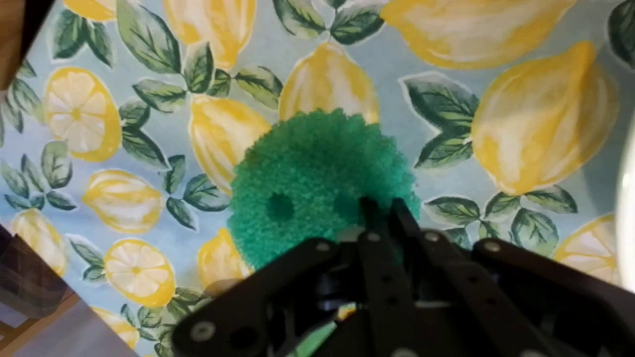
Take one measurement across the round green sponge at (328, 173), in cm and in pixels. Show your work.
True size ~ 8.7 cm
Edge pixels: (230, 206), (398, 151)
Apparent size = sqrt((398 - 230)**2 + (206 - 151)**2) = 177 px
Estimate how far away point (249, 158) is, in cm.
17.2
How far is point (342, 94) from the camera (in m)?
0.23
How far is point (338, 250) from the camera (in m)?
0.12
